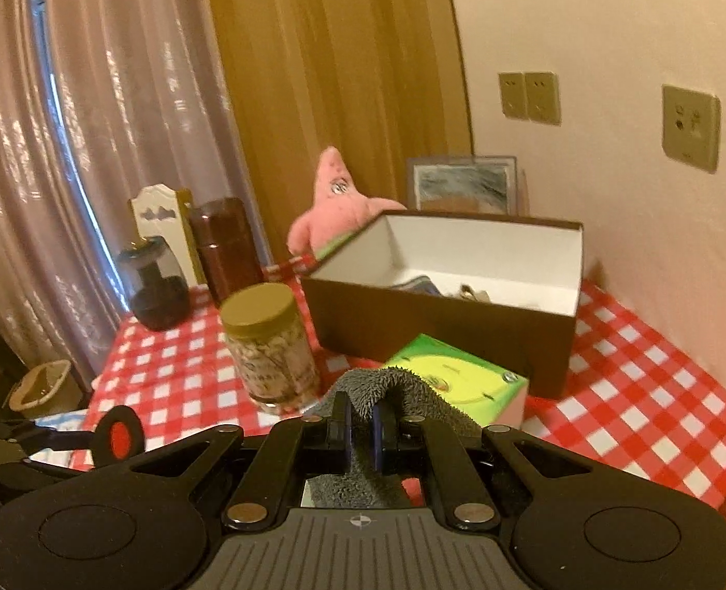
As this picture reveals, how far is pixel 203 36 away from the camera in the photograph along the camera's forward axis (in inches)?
48.34

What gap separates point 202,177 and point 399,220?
45.54 inches

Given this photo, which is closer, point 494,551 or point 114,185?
point 494,551

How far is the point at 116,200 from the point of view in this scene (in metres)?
1.42

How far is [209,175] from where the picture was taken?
58.40 inches

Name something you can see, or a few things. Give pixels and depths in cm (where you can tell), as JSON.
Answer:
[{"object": "grey towel", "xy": [392, 391]}, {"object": "box", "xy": [439, 323], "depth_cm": 42.1}]

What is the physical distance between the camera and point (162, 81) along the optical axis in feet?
4.14

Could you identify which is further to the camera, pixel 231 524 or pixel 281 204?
pixel 281 204

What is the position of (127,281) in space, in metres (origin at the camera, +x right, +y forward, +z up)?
(-0.458, 0.656, 0.031)

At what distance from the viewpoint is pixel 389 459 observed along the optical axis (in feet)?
0.29

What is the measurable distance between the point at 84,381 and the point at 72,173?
1.07 m

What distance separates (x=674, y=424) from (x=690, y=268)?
19.9 cm

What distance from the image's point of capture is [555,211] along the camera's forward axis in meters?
0.63

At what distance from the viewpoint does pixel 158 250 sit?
0.65 metres

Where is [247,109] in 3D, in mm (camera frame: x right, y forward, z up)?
(-230, 690, 374)

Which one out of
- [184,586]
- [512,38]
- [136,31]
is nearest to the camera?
[184,586]

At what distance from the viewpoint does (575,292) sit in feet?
1.81

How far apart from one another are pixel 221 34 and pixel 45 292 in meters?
1.63
